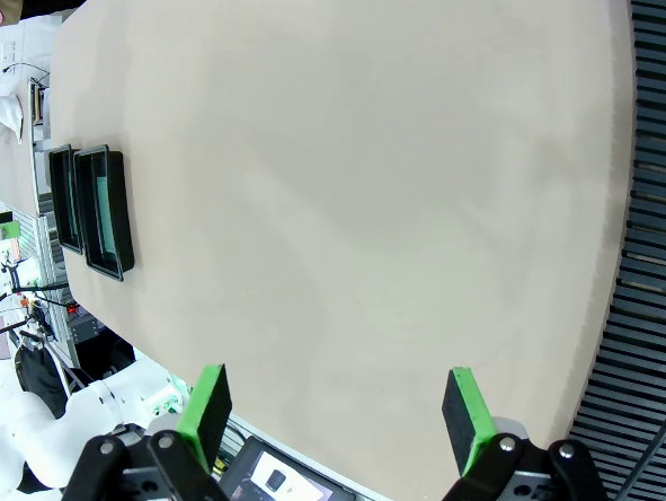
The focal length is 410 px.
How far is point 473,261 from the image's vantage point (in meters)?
0.252

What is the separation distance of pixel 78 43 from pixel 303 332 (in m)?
0.629

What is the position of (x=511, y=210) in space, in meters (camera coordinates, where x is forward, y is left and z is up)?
(0.230, -0.109, 0.025)

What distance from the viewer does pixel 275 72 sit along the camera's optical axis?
0.310 meters

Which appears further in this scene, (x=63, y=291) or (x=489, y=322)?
(x=63, y=291)

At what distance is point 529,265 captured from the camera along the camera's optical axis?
0.755ft

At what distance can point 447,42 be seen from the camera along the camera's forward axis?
226 mm

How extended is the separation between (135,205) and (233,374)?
258 millimetres

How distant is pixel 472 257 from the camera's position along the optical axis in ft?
0.827

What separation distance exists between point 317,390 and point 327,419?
0.032 m

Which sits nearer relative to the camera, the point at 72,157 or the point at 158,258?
the point at 158,258

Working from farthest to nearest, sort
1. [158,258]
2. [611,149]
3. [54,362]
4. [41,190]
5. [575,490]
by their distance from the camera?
[54,362]
[41,190]
[158,258]
[611,149]
[575,490]

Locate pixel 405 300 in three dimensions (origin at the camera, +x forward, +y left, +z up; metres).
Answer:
(0.289, -0.053, -0.036)

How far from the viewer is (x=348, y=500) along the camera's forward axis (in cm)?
56.8

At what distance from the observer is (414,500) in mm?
328

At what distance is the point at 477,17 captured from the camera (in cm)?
21.0

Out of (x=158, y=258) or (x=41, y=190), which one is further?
(x=41, y=190)

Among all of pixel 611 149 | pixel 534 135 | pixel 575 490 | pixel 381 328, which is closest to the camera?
pixel 575 490

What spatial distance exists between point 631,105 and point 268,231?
29.7 centimetres

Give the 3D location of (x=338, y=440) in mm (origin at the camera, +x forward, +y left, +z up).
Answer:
(367, -6, -187)

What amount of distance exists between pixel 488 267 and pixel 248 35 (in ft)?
0.906

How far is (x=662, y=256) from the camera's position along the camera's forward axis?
6.35 inches
